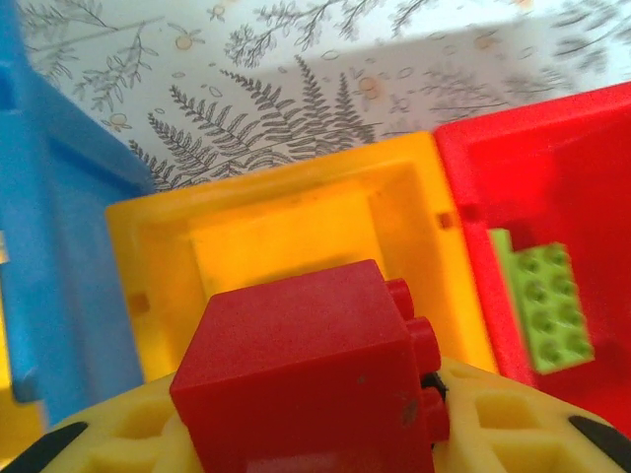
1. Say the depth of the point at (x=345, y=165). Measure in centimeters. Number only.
13.8
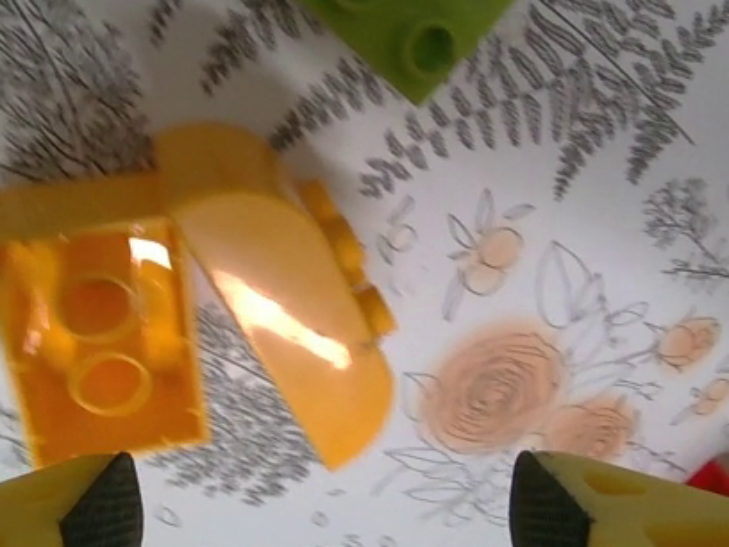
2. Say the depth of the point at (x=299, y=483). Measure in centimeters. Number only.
17.7
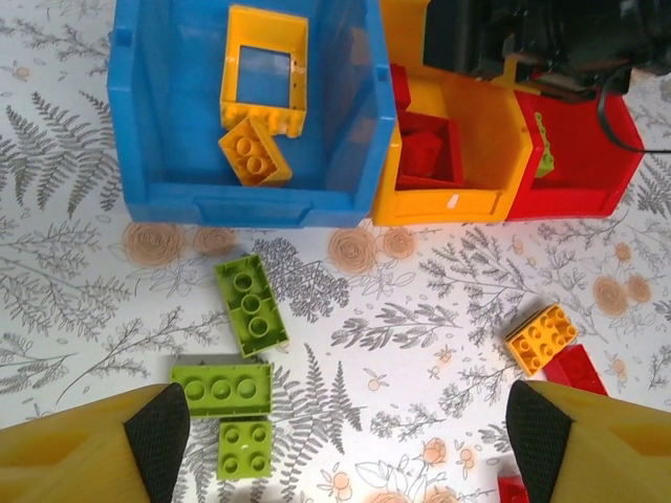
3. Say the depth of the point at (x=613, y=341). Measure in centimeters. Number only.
37.4
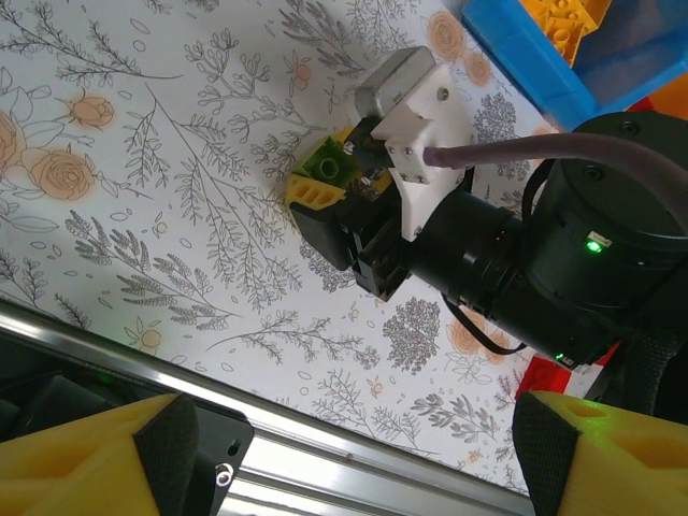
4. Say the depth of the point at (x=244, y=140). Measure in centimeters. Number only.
27.4
